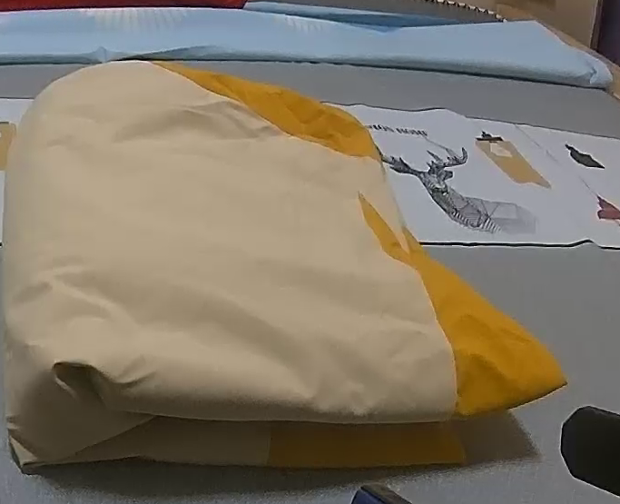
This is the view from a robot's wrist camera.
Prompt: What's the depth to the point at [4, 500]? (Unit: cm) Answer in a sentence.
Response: The camera sees the point at [4, 500] at a depth of 30.1 centimetres.

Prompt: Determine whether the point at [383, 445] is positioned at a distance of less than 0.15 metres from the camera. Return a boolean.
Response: false

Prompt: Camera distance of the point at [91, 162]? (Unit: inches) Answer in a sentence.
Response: The distance from the camera to the point at [91, 162] is 17.1 inches.

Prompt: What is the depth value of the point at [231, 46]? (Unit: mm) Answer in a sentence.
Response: The range from the camera to the point at [231, 46] is 985 millimetres.

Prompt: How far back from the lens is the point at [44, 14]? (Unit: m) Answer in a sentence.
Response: Along the camera's viewing axis, the point at [44, 14] is 0.920 metres out.

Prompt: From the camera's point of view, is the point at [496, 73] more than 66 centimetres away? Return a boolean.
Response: true

